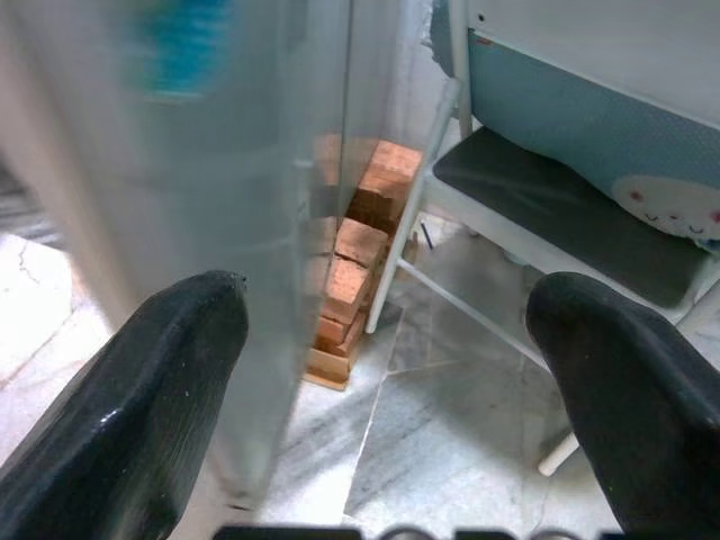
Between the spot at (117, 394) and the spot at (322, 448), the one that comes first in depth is the spot at (117, 394).
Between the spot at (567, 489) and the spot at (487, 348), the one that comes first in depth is the spot at (567, 489).
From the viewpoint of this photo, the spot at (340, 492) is 72.5 cm away.
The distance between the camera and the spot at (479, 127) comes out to 72.0 cm.
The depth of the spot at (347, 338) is 82.4 cm.
